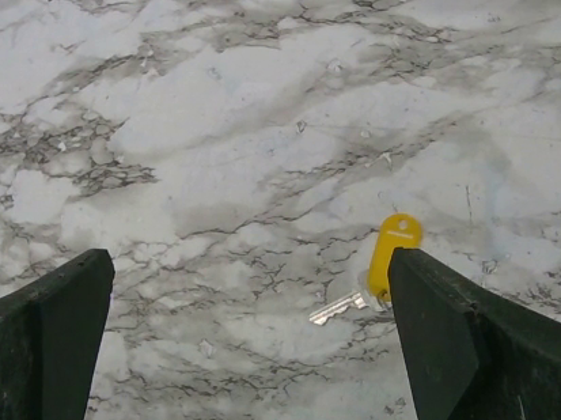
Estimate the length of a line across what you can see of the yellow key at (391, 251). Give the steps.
True size ~ 4.8 cm
Endpoints: (370, 293), (410, 216)
Size in pixels = sqrt((410 - 370)**2 + (293 - 216)**2) = 87 px
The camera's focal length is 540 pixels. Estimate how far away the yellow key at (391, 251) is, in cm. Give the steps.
Distance from the camera = focal length * true size / size in pixels = 540 * 4.8 / 87 = 29.8 cm
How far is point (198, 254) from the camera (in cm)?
33.1
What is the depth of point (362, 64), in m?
0.335
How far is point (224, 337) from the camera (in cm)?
30.9
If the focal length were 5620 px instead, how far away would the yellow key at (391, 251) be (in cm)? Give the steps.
Distance from the camera = focal length * true size / size in pixels = 5620 * 4.8 / 87 = 310.1 cm
